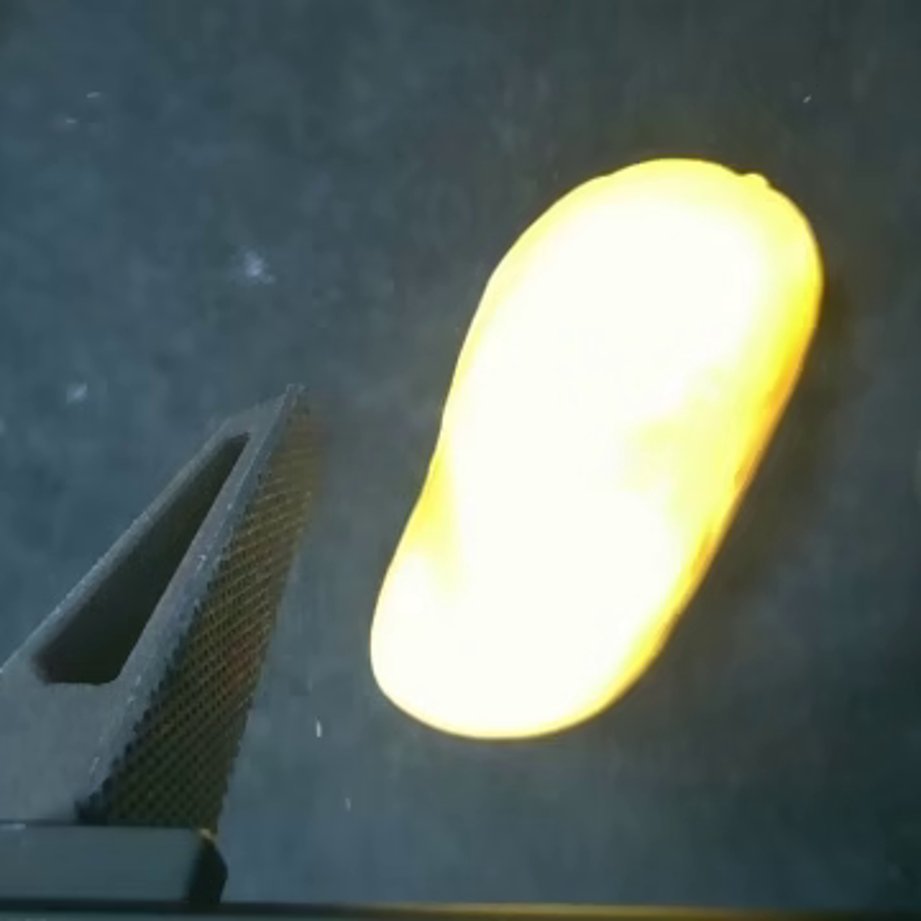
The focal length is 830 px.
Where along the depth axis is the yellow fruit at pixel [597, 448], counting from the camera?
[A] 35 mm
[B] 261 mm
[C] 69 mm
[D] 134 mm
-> [D] 134 mm
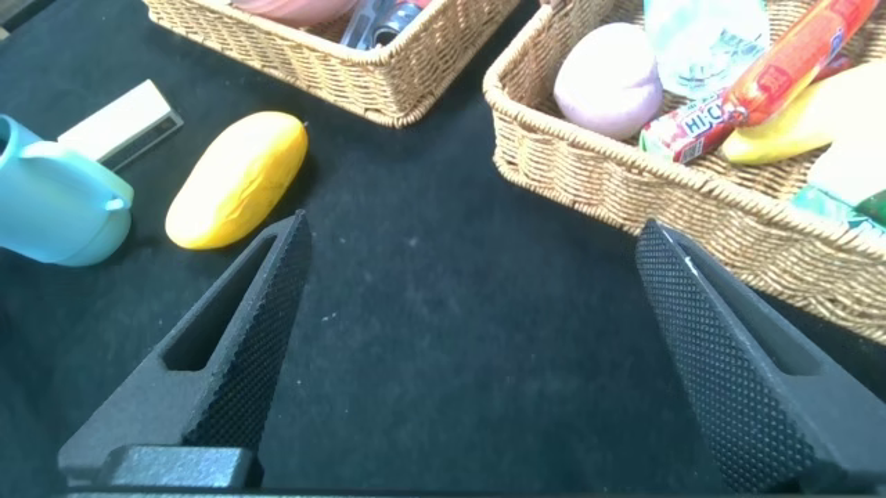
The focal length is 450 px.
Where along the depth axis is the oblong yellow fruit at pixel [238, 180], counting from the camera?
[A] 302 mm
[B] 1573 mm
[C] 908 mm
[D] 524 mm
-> [A] 302 mm
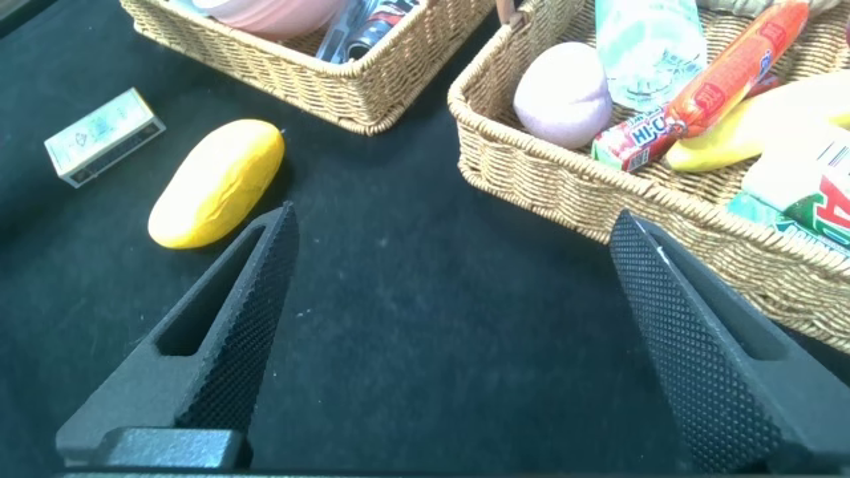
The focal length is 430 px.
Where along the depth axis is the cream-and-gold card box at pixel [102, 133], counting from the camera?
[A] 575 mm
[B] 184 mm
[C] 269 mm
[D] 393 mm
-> [D] 393 mm
